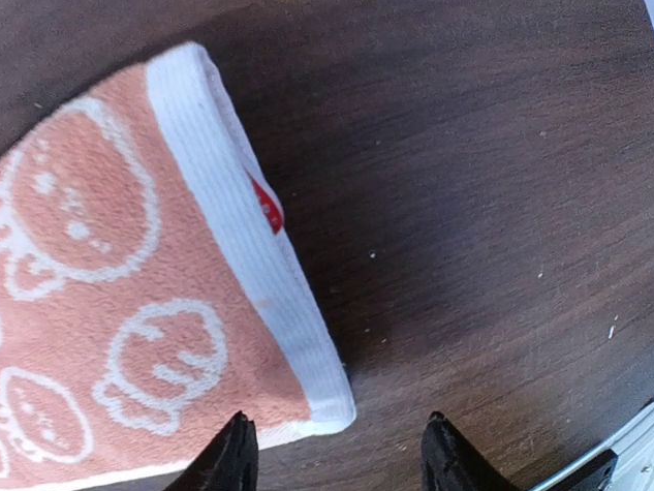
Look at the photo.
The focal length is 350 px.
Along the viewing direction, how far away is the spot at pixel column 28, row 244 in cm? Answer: Maybe 7.7 centimeters.
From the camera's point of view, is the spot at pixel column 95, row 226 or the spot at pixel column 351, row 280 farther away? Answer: Farther: the spot at pixel column 351, row 280
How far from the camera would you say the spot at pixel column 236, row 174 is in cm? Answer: It's 8.2 centimeters away.
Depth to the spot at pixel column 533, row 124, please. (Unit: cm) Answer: 9.9 centimeters from the camera.
